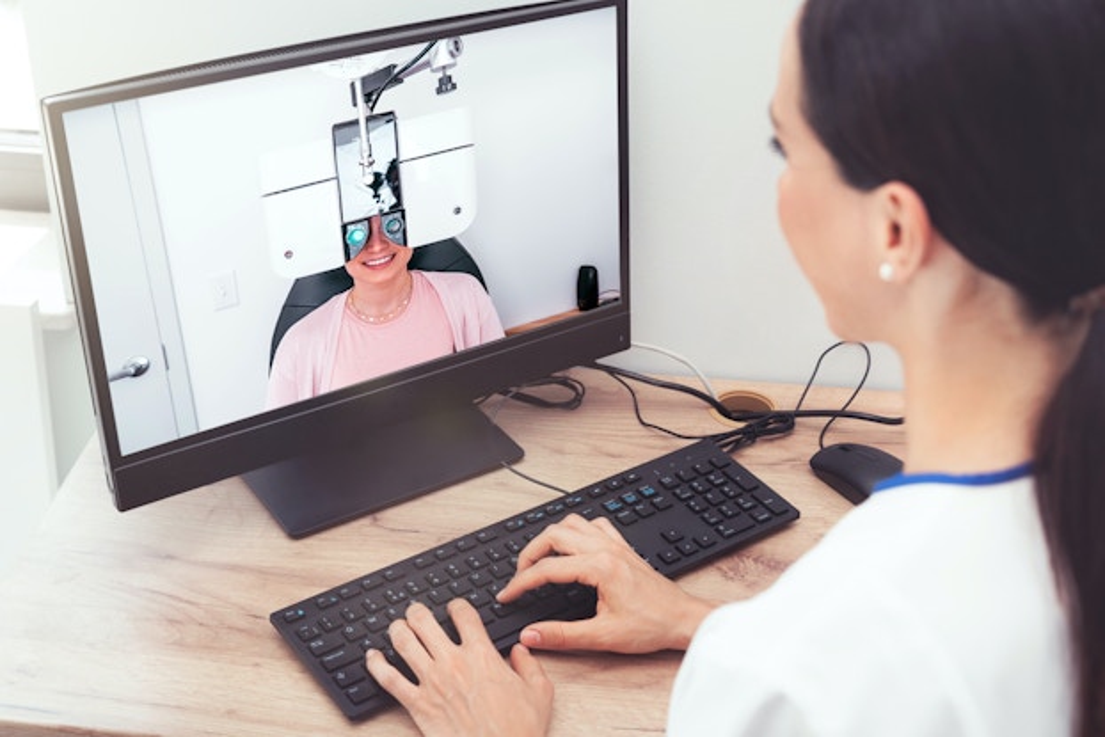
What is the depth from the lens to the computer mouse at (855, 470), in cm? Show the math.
Edge pixels: (809, 460), (902, 467)
Physical size parallel to the image plane ≈ 9.1 cm
Size in the image = √((902 − 809)² + (467 − 460)²) = 93 px
Focal length ≈ 1370 px
Distance from the camera = focal length × physical size ÷ size in the image = 1370 × 9.1 ÷ 93 = 134.1 cm
